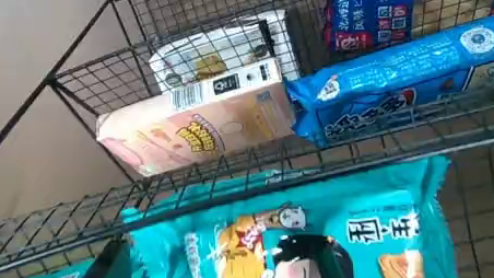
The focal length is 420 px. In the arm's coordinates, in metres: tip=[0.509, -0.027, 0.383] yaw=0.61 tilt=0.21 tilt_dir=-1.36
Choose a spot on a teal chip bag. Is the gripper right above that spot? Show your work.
Teal chip bag: at (277, 264)
Spot straight below the gripper: (221, 254)
Offset right in the picture ≈ 0.020 m
Offset up in the picture ≈ -0.002 m
Picture right, in the arm's axes = (cos(yaw), sin(yaw)) = (cos(0.61), sin(0.61)) = (0.820, 0.573)
Picture up, in the arm's axes = (-sin(yaw), cos(yaw)) = (-0.573, 0.820)
Move = offset right × picture right + offset up × picture up = 0.020 × (0.820, 0.573) + (-0.002) × (-0.573, 0.820) = (0.018, 0.010) m
Goal = tip + move = (0.509, -0.027) + (0.018, 0.010) = (0.527, -0.017) m
Length of the move = √(0.018² + 0.010²) = 0.021 m
Lined up (within 0.02 m)? 0.021 ≥ 0.02, so no
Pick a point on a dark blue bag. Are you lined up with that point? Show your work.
Dark blue bag: at (375, 1)
Spot straight below the gripper: (221, 254)
Offset right in the picture ≈ 0.113 m
Offset up in the picture ≈ 0.069 m
Picture right, in the arm's axes = (cos(yaw), sin(yaw)) = (cos(0.61), sin(0.61)) = (0.820, 0.573)
Picture up, in the arm's axes = (-sin(yaw), cos(yaw)) = (-0.573, 0.820)
Move = offset right × picture right + offset up × picture up = 0.113 × (0.820, 0.573) + 0.069 × (-0.573, 0.820) = (0.053, 0.121) m
Goal = tip + move = (0.509, -0.027) + (0.053, 0.121) = (0.562, 0.094) m
Length of the move = √(0.053² + 0.121²) = 0.132 m
Lined up (within 0.02 m)? 0.132 ≥ 0.02, so no
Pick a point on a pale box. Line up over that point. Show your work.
Pale box: at (201, 120)
Spot straight below the gripper: (221, 254)
Offset right in the picture ≈ -0.041 m
Offset up in the picture ≈ -0.014 m, ignoring height (the point only appears above the landing spot because of the viewpoint)
Picture right, in the arm's axes = (cos(yaw), sin(yaw)) = (cos(0.61), sin(0.61)) = (0.820, 0.573)
Picture up, in the arm's axes = (-sin(yaw), cos(yaw)) = (-0.573, 0.820)
Move = offset right × picture right + offset up × picture up = -0.041 × (0.820, 0.573) + (-0.014) × (-0.573, 0.820) = (-0.026, -0.035) m
Goal = tip + move = (0.509, -0.027) + (-0.026, -0.035) = (0.483, -0.062) m
Length of the move = √((-0.026)² + (-0.035)²) = 0.044 m
Already lined up (within 0.02 m)? 0.044 ≥ 0.02, so no
